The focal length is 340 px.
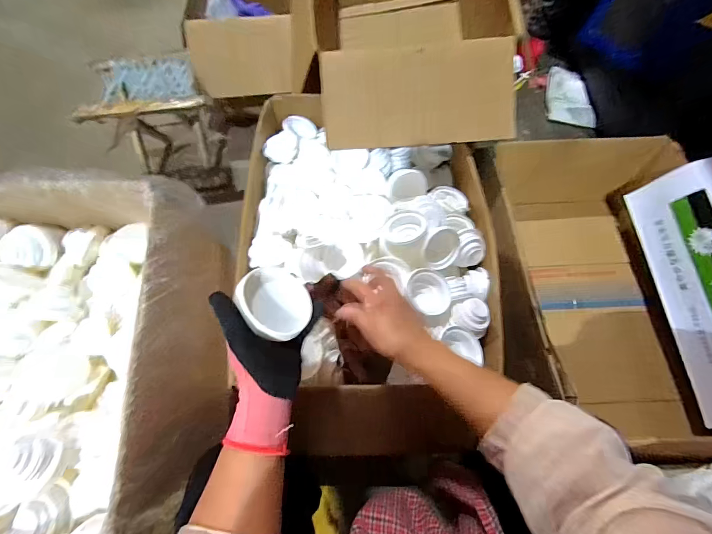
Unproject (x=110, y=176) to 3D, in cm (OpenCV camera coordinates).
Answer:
(-41.7, -15.4, 57.6)

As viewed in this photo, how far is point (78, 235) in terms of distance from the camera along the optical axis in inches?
26.03

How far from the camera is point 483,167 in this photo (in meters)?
0.79

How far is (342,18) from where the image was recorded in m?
1.10

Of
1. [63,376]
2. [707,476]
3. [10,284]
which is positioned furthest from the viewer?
[10,284]

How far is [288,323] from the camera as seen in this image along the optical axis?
1.284 feet

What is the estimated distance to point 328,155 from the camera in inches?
29.06

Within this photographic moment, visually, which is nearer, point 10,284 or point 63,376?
point 63,376

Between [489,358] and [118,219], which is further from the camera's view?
[118,219]

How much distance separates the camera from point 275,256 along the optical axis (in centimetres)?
63.2

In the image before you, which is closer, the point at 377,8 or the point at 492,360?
the point at 492,360

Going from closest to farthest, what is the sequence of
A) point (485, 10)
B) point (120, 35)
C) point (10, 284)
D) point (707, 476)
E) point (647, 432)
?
point (707, 476) → point (10, 284) → point (647, 432) → point (485, 10) → point (120, 35)

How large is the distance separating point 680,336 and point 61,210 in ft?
4.46

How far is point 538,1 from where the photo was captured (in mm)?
1339

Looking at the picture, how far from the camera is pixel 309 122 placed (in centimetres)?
85.8

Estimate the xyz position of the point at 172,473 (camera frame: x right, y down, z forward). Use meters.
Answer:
(-0.249, 0.279, 0.459)

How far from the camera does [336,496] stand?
0.76 metres

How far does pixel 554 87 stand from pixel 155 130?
137.9 cm

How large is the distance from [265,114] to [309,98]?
0.12 metres

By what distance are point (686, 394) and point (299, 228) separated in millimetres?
957

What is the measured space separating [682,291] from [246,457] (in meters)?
0.99

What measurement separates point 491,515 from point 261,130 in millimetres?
804

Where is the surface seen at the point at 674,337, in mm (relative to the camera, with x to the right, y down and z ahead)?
(753, 167, 801)
